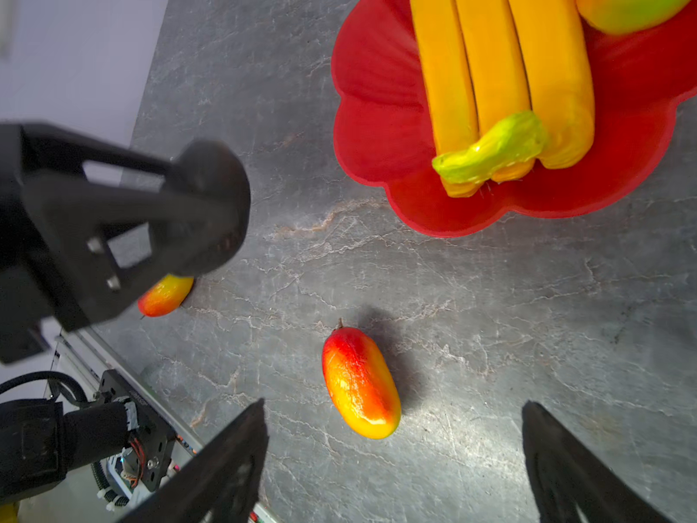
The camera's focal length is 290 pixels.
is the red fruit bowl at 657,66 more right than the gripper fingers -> yes
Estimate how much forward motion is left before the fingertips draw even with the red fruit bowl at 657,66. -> roughly 0.124 meters
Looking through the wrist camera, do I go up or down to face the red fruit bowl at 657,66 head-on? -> up
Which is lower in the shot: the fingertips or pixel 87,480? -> pixel 87,480
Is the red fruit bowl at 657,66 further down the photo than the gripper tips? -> no
